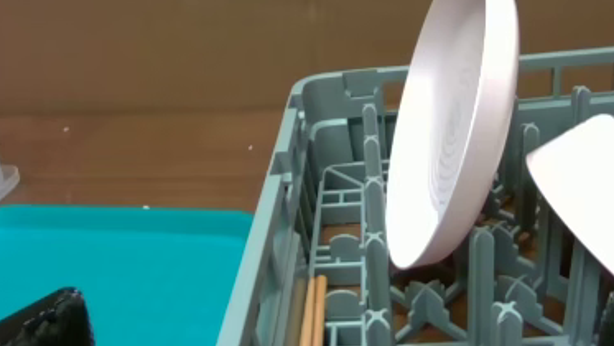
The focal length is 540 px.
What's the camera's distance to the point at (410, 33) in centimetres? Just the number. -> 57.8
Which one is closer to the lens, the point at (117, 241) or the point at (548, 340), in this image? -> point at (548, 340)
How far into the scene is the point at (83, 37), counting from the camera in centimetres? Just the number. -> 67.4
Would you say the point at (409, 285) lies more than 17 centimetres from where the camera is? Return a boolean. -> true
